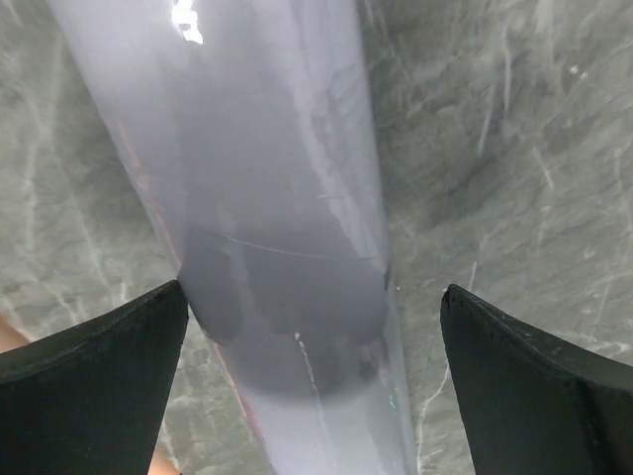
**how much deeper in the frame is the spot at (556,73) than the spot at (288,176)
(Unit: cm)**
2.9 cm

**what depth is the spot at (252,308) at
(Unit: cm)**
12.7 cm

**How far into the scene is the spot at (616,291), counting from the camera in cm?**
18.8 cm

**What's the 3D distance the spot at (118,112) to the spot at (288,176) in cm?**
4.4 cm

